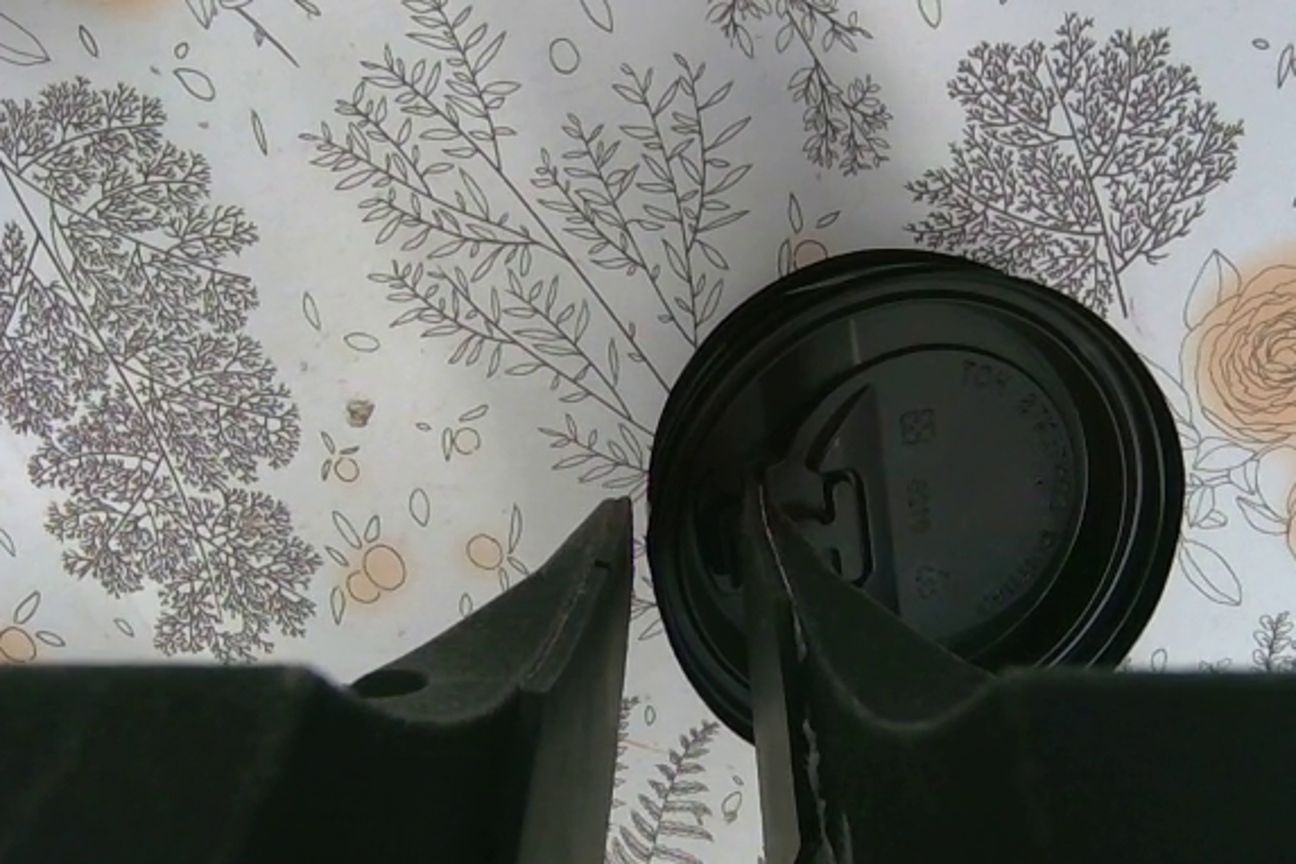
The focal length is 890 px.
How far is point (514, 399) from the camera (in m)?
0.19
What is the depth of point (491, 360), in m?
0.19
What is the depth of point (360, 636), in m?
0.21
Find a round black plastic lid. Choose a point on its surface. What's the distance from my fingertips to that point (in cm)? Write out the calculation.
Where the fingertips would meet: pixel (687, 517), depth ≈ 14.9 cm
Round black plastic lid: pixel (957, 433), depth ≈ 17.4 cm
Ahead = object depth − fingertip depth = 17.4 − 14.9 = 2.5 cm
Right of the fingertips ≈ 5.3 cm
Down from the fingertips ≈ -1.3 cm
Straight-line distance = √(ahead² + right² + down²) = √(2.5² + 5.3² + (-1.3)²) = 6.0 cm
